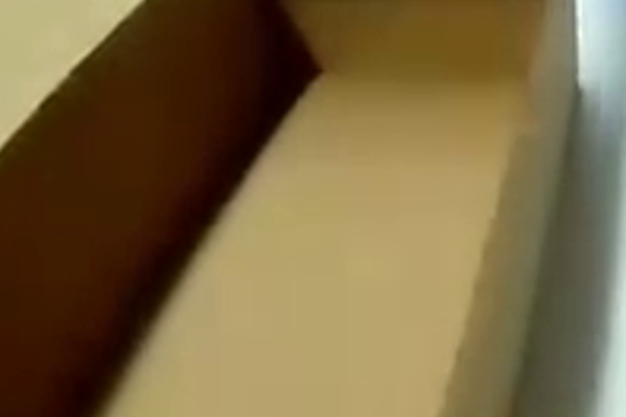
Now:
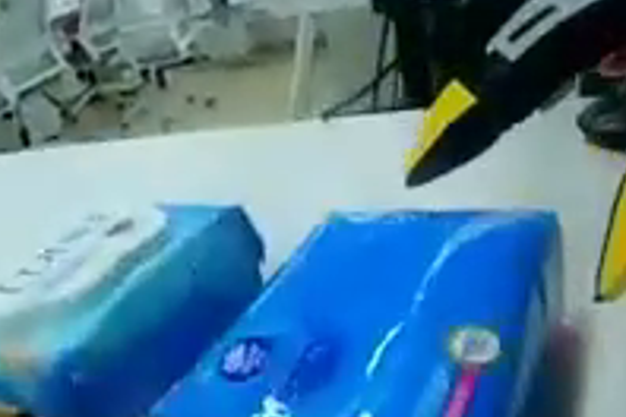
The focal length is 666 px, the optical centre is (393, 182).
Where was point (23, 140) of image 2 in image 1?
out of view
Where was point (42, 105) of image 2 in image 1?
out of view
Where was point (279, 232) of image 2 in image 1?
out of view
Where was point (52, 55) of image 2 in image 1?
out of view
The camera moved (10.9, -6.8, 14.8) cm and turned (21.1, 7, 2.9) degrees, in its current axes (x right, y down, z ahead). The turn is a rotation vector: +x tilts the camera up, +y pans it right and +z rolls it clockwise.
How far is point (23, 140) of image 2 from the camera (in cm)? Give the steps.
In image 1: out of view, so can't triangulate
Depth by eye ~ 290.0 cm
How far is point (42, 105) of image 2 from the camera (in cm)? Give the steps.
In image 1: out of view, so can't triangulate
Depth by eye ~ 303.5 cm
